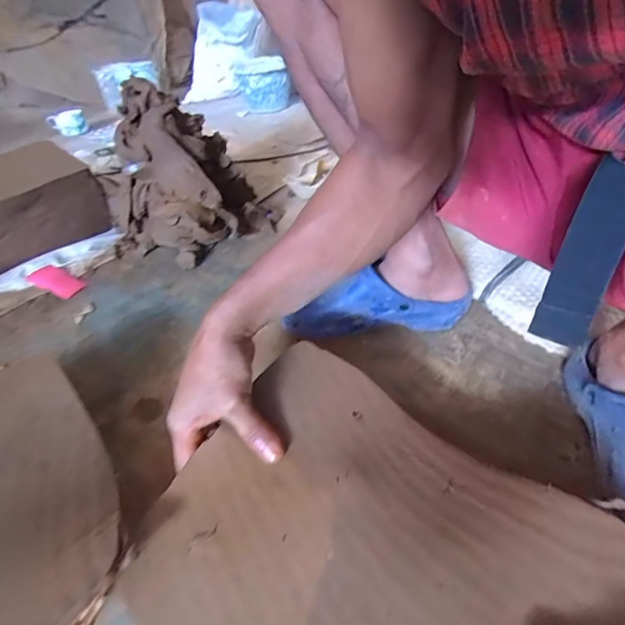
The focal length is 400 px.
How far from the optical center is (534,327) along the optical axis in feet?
1.045

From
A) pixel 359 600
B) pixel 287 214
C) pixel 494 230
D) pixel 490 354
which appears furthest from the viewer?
pixel 287 214

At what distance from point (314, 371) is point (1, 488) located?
0.294 meters

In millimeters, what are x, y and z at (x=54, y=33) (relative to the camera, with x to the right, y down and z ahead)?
(-1114, -1207, 1647)

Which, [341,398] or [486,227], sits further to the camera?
[486,227]

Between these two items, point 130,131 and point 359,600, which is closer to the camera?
point 359,600

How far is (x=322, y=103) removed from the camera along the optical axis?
15.76 inches

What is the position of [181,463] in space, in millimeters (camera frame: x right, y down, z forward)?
(-114, 131, 353)

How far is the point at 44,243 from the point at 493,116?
2.595 ft

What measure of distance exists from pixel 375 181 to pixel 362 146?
3.3 cm

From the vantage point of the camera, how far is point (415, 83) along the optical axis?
0.273m

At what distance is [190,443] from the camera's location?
0.350 meters

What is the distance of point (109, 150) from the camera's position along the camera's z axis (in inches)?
46.57

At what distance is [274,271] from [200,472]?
0.181m

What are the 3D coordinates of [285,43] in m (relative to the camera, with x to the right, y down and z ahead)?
(-0.027, -0.263, 0.373)

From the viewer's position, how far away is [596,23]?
0.470ft

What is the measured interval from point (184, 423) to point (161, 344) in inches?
9.78

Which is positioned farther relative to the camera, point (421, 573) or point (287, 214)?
point (287, 214)

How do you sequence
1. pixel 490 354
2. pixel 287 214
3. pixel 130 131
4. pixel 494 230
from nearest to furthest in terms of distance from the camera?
pixel 494 230 → pixel 490 354 → pixel 130 131 → pixel 287 214

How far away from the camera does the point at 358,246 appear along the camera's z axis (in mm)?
361

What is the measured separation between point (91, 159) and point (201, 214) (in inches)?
29.30

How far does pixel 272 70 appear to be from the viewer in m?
1.339

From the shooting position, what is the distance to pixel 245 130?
1340 millimetres
